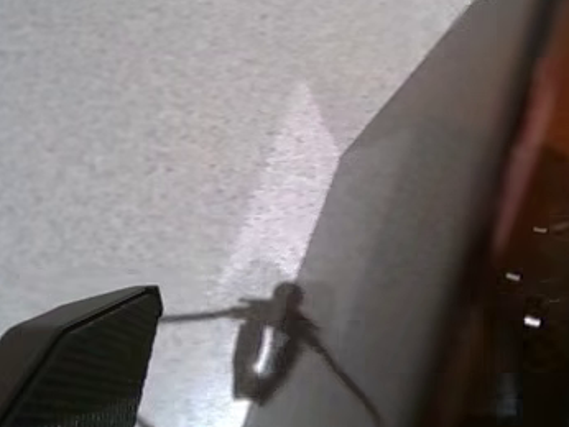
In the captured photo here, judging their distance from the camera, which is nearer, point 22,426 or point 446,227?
point 22,426

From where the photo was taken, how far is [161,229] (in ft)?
1.832

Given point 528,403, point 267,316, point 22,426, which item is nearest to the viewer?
point 22,426

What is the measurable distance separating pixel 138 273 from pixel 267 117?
175 mm

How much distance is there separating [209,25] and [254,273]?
0.764 ft

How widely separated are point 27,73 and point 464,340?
1.722 feet

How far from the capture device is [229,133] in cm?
58.0

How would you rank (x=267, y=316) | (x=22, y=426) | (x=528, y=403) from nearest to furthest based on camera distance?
(x=22, y=426)
(x=528, y=403)
(x=267, y=316)

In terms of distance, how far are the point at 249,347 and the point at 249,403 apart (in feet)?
0.148

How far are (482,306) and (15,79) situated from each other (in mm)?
527

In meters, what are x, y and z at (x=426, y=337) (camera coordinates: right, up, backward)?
(0.043, -0.038, -0.190)

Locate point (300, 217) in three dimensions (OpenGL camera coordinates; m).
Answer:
(0.015, -0.004, -0.562)

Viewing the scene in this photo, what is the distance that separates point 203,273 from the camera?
0.549m

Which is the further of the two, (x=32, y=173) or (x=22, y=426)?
(x=32, y=173)

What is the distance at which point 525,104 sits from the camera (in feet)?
0.658

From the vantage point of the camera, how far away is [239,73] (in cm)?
59.4

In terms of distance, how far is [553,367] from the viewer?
16.1 cm

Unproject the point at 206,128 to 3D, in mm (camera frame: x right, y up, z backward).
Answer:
(-67, 74, -581)

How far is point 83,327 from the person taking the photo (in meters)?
0.088

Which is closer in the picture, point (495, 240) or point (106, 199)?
point (495, 240)

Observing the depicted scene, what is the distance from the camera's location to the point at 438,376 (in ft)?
0.583

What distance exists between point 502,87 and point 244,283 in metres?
0.363

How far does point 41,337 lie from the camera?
84 mm
